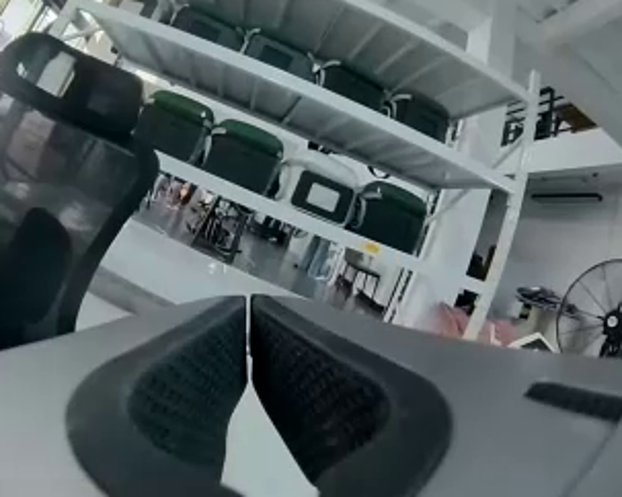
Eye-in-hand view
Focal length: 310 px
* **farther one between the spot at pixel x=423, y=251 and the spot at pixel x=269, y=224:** the spot at pixel x=269, y=224
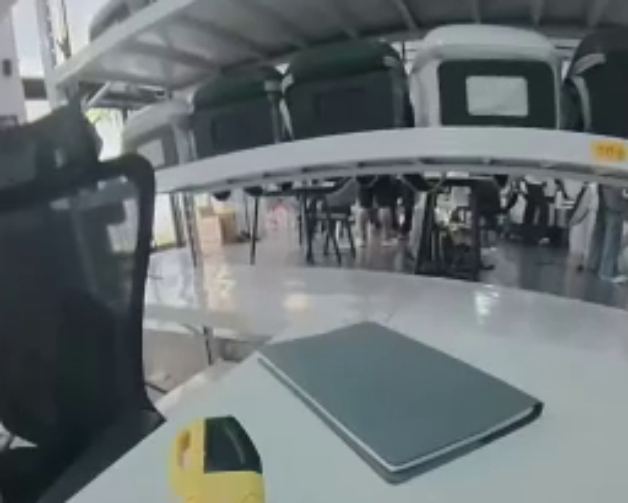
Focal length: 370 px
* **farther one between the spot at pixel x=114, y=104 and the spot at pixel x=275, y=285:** the spot at pixel x=114, y=104
